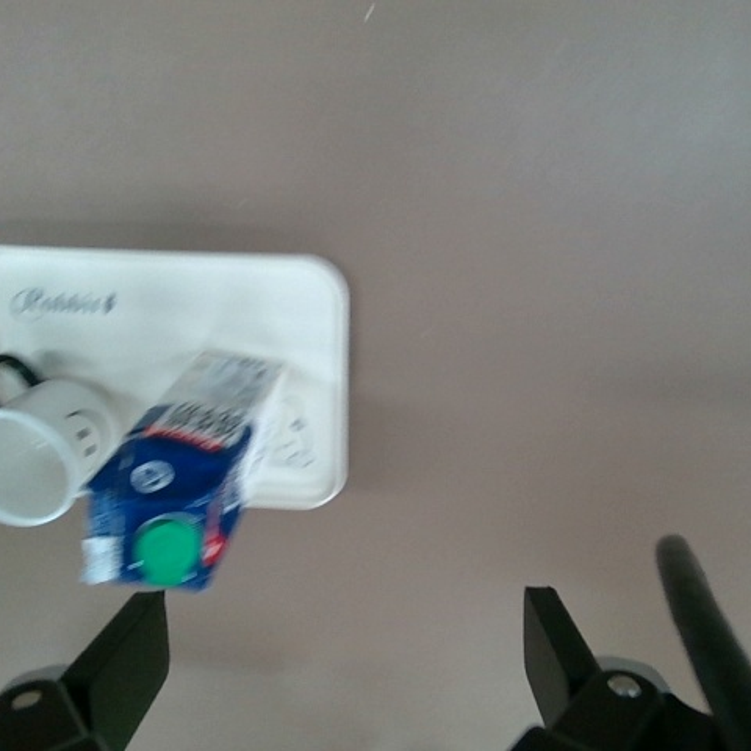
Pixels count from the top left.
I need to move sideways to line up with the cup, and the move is 28.0 cm left.
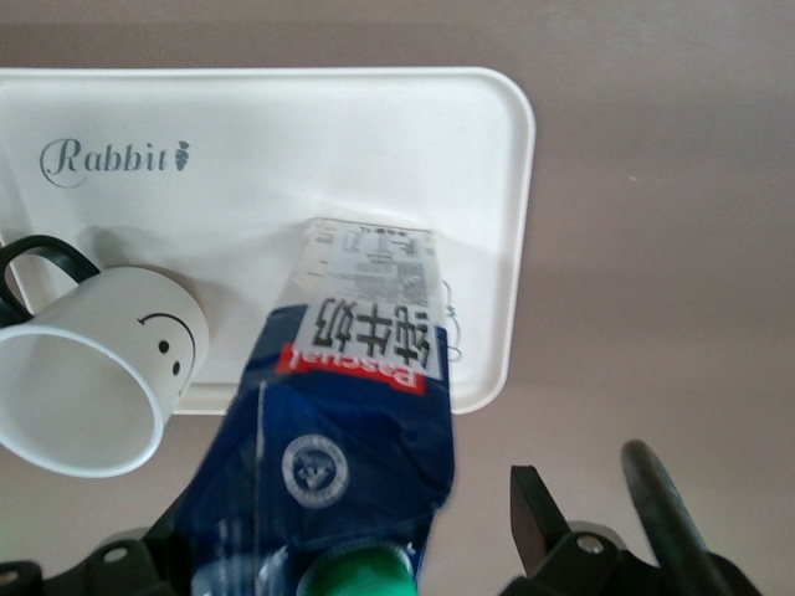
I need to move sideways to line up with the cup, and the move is 17.1 cm left.
